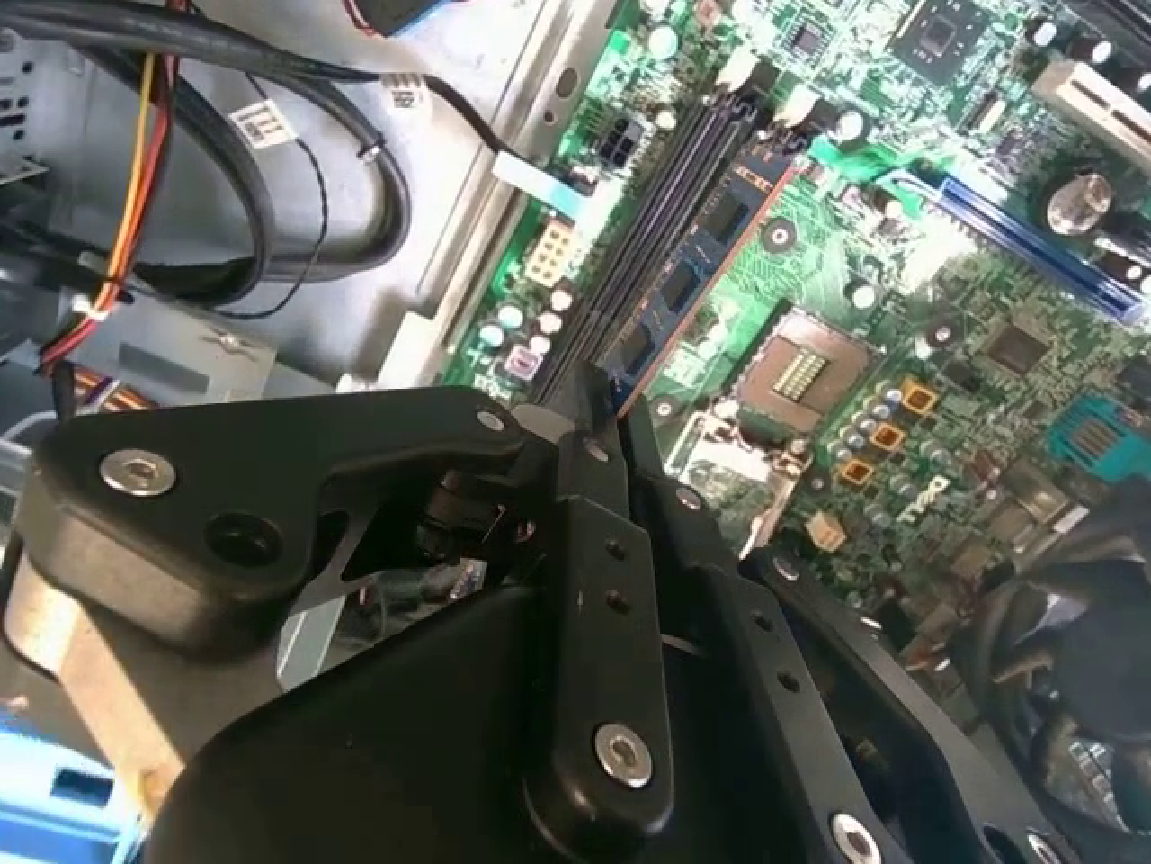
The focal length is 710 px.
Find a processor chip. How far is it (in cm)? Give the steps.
Pixel: (804, 369)
Opposite edges: (775, 421), (830, 328)
Size in the image = sqrt((830 - 775)^2 + (421 - 328)^2) = 108 px
Physical size ≈ 4.0 cm
Distance = focal length * physical size / size in the image = 710 * 4.0 / 108 = 26.3 cm
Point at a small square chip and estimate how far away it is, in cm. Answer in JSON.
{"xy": [1013, 346], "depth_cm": 26.4}
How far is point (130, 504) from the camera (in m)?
0.065
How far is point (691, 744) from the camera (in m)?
0.075
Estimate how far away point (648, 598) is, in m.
0.086
